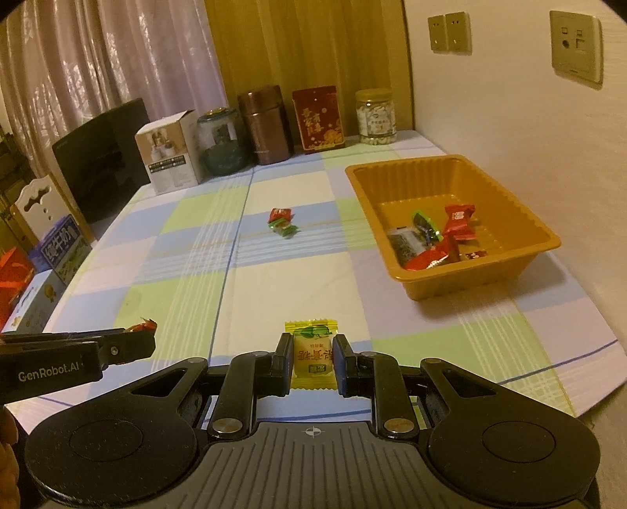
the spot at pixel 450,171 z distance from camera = 437 millimetres
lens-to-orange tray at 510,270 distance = 276 millimetres
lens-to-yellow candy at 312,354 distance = 130 millimetres
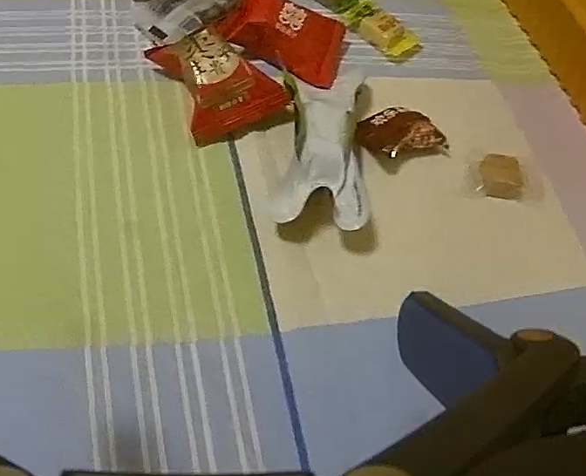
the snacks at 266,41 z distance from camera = 338 millimetres
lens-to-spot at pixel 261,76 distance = 310 millimetres
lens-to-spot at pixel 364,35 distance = 377 millimetres
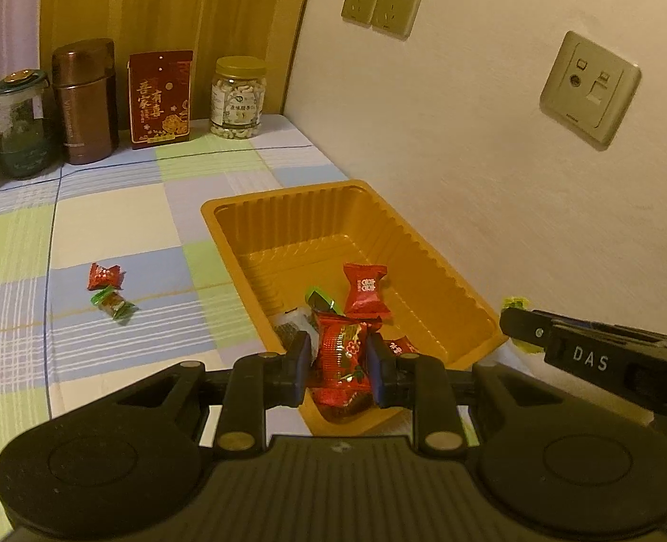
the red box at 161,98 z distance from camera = 472 millimetres
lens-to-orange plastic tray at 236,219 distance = 367 millimetres
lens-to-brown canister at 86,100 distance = 397 millimetres
